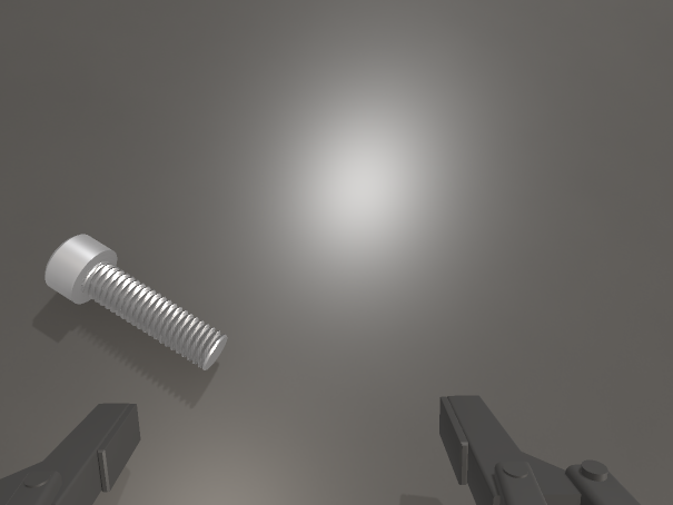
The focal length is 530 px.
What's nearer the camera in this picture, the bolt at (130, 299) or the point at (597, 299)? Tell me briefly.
Pretty sure it's the bolt at (130, 299).
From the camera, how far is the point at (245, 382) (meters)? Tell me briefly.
Maybe 0.159 m.
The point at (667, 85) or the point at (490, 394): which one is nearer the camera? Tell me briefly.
The nearer one is the point at (490, 394).
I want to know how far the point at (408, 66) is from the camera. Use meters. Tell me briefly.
0.225 m.
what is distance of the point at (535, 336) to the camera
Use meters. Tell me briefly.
0.179 m or so.
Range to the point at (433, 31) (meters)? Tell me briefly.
Roughly 0.236 m from the viewpoint.
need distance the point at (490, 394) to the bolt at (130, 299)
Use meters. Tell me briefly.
My estimate is 0.112 m.
